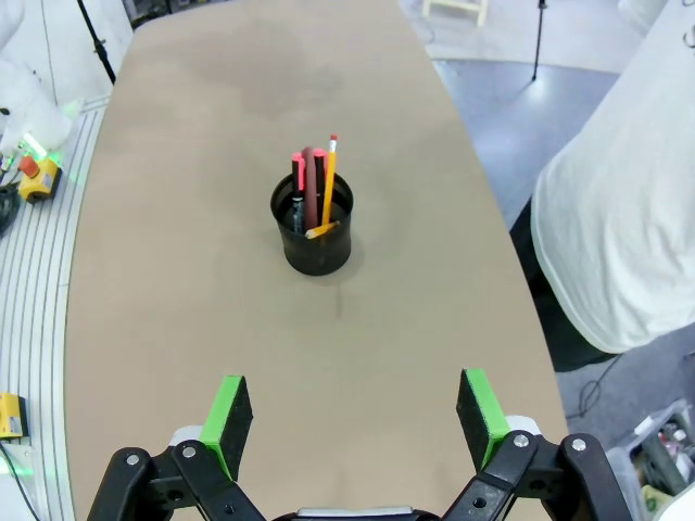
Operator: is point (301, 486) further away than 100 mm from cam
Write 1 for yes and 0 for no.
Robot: 1
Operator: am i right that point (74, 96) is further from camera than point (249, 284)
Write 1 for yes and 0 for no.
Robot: 1
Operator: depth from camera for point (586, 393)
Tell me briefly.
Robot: About 1294 mm from the camera.
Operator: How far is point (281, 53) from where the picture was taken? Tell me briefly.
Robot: It's roughly 636 mm from the lens.
